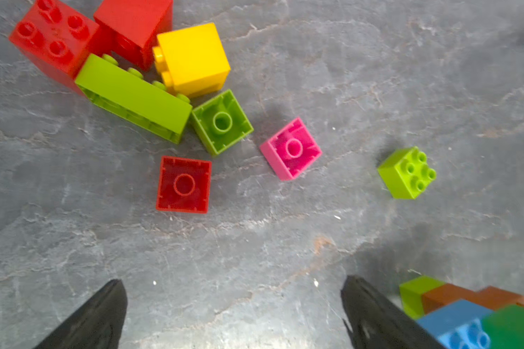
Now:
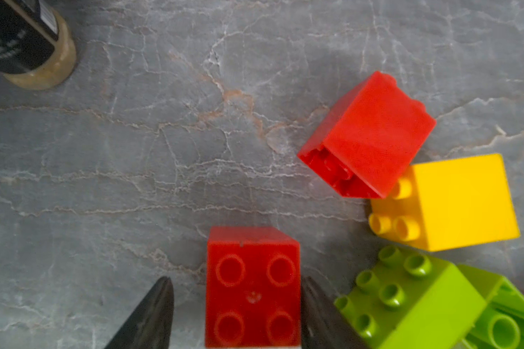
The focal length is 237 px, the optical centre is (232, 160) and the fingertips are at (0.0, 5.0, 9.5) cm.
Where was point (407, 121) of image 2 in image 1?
[152, 4]
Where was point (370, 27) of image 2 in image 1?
out of view
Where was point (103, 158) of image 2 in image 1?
out of view
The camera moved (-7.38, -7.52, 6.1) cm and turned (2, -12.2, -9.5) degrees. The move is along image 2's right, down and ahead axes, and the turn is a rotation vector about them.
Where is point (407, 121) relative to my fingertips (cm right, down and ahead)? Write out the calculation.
Match in image 1: (152, 4)
Lens distortion: small
Corrected for the turn = (152, 4) rotated by (-2, 12.2, 9.5) degrees = (230, 14)
Shift in x = 230 - 407 = -177 px
Pixels from centre = 230 - 232 = -2 px
Depth = (focal length · move right - pixels from centre · move ahead) / shift = (237 · (-7.38) - (-2) · 6.1) / (-177) = (-1749.06 - (-12.2)) / (-177) = -1736.86 / (-177) = 9.8 cm
Right of the camera = (x - centre x) · depth / focal length = (407 - 232) · 9.8 / 237 = 7.2 cm
Down from the camera = (y - centre y) · depth / focal length = (121 - 160) · 9.8 / 237 = -1.6 cm
Offset = (right, down, depth) - fingertips = (7.2, -1.6, 9.8) - (0.0, 5.0, 9.5) = (7.2, -6.6, 0.3) cm
Between the fingers? no
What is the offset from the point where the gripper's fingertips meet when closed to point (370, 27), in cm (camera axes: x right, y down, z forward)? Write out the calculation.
Match in image 1: out of view, so can't triangulate
Depth by eye ≈ 13.4 cm
Right of the camera ≈ 7.9 cm
Down from the camera ≈ -7.1 cm
Offset = (right, down, depth) - fingertips = (7.9, -7.1, 13.4) - (0.0, 5.0, 9.5) = (7.9, -12.1, 3.9) cm
Between the fingers? no
